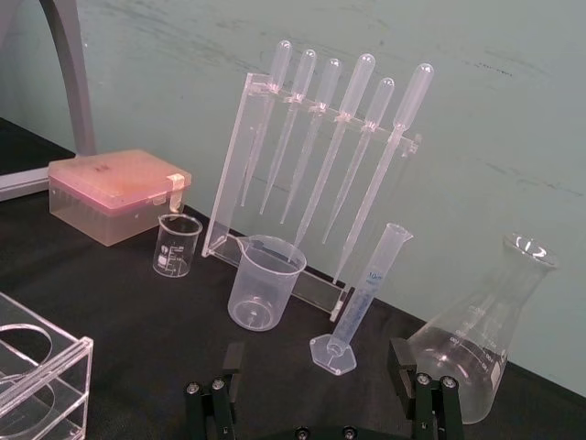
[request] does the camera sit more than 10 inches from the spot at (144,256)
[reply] Yes
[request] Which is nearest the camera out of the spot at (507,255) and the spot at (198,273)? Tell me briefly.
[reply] The spot at (507,255).
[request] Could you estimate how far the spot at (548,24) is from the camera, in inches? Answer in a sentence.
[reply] It's about 18.9 inches away.
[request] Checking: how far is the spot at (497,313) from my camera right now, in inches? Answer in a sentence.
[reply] I'd say 10.8 inches.
